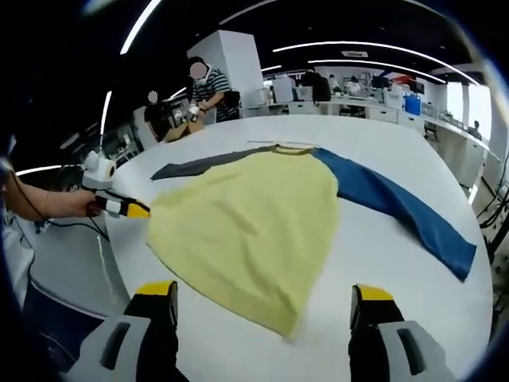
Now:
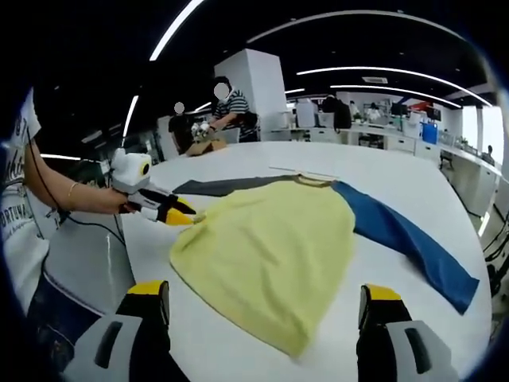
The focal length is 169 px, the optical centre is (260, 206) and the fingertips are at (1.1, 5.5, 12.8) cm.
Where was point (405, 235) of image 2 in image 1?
[394, 199]
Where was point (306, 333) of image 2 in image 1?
[294, 308]
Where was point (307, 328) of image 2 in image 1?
[294, 302]
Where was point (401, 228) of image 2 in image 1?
[390, 192]
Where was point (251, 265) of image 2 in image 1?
[231, 240]
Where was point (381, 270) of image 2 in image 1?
[371, 236]
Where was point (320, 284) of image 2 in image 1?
[306, 254]
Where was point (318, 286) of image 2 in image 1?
[303, 256]
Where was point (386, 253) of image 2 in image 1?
[375, 217]
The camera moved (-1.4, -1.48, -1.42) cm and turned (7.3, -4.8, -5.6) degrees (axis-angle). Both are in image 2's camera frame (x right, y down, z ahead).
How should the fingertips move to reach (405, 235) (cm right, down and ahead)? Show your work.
Same point in image 1: (394, 199)
Lens distortion: too large to triangulate
Depth by eye ≈ 20.0 cm
Right of the camera ≈ 23.8 cm
Down from the camera ≈ 4.8 cm
Offset = (right, down, depth) - fingertips = (23.8, 4.8, 20.0) - (1.1, 5.5, 12.8) = (22.7, -0.7, 7.2) cm
If I closed now, would that point be between the fingertips? no
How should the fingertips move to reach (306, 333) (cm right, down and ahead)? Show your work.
Same point in image 1: (294, 308)
Lens distortion: too large to triangulate
Depth by eye ≈ 13.4 cm
Right of the camera ≈ 4.7 cm
Down from the camera ≈ 13.2 cm
Offset = (right, down, depth) - fingertips = (4.7, 13.2, 13.4) - (1.1, 5.5, 12.8) = (3.6, 7.7, 0.6) cm
If I closed now, would that point be between the fingertips? no
